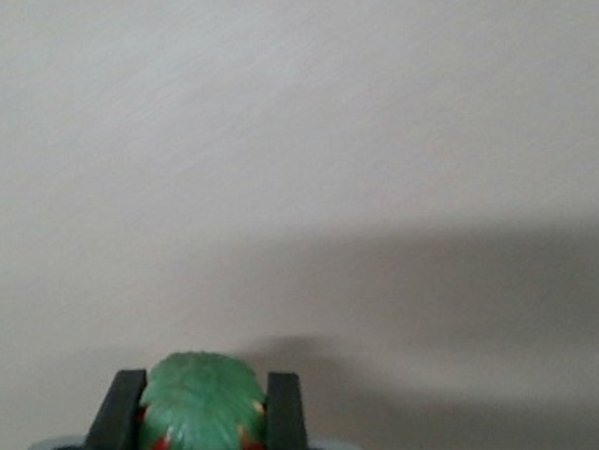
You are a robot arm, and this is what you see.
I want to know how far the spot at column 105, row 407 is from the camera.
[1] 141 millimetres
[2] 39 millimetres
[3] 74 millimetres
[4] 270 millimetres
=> [1] 141 millimetres
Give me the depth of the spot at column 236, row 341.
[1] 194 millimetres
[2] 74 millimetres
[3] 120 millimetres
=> [1] 194 millimetres
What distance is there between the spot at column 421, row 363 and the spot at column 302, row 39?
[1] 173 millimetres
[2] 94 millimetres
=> [2] 94 millimetres
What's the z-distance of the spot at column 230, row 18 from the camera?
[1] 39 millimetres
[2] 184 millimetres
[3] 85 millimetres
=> [2] 184 millimetres
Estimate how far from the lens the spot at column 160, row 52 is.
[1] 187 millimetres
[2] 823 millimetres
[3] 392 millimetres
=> [1] 187 millimetres
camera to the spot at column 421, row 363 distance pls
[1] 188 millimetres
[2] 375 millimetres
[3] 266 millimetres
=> [1] 188 millimetres
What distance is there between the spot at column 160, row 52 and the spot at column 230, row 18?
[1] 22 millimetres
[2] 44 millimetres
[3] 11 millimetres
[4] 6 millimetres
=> [1] 22 millimetres
